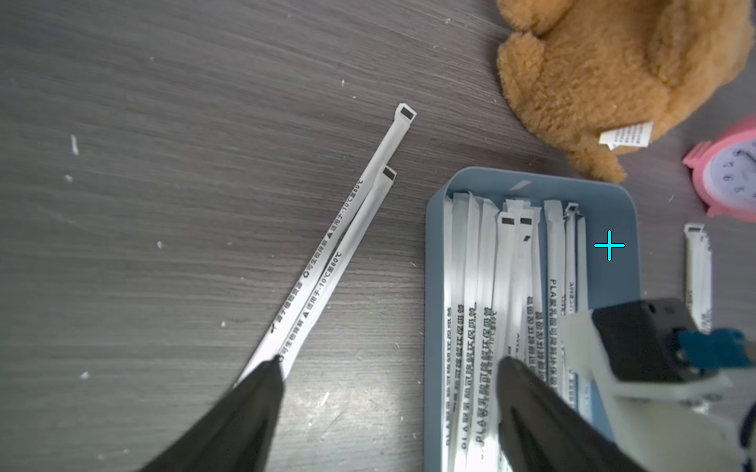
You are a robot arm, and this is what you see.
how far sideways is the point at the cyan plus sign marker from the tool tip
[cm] Right 20 cm
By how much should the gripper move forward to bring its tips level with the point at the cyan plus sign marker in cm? Approximately 14 cm
